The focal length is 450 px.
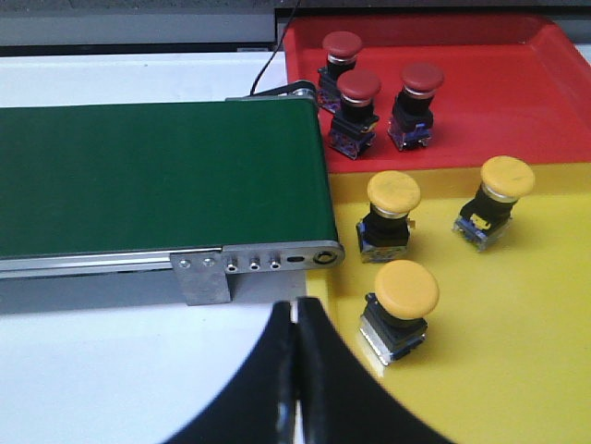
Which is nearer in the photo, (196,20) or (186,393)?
(186,393)

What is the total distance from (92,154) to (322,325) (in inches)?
11.99

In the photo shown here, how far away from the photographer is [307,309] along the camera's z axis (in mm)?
105

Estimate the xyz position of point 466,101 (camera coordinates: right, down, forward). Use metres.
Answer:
(0.186, -0.123, 0.503)

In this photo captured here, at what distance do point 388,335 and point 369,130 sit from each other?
0.658 ft

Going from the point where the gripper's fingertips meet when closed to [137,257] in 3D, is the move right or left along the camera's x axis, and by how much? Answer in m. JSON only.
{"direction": "left", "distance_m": 0.105}

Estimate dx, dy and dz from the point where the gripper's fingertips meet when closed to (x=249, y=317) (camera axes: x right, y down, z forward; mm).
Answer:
(-37, 48, 225)

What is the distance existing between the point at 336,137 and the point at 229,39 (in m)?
0.224

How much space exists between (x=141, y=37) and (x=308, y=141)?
317mm

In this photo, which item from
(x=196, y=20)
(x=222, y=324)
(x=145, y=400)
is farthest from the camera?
(x=196, y=20)

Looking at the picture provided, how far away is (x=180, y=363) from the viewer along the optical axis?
1.048 feet

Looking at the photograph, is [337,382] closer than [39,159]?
Yes

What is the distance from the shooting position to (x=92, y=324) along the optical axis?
0.337m

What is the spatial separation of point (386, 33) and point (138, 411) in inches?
18.89

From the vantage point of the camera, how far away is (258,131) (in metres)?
0.366

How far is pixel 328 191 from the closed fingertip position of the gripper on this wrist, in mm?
220

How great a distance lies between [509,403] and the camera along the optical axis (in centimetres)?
30.0

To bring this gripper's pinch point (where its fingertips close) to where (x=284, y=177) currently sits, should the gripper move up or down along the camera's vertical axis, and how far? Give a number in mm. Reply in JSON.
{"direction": "up", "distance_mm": 58}

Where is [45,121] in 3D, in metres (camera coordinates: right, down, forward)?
(-0.203, -0.073, 0.367)

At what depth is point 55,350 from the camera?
1.064 ft

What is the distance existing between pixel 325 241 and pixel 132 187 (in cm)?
14.5

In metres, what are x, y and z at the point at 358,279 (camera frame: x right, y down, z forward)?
(0.048, 0.054, 0.360)

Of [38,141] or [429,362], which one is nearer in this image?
[429,362]

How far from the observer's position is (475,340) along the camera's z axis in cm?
32.8

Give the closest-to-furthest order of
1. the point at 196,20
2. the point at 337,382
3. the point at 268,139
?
the point at 337,382, the point at 268,139, the point at 196,20

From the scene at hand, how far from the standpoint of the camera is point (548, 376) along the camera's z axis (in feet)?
1.022

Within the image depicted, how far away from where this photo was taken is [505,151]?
45.2 cm
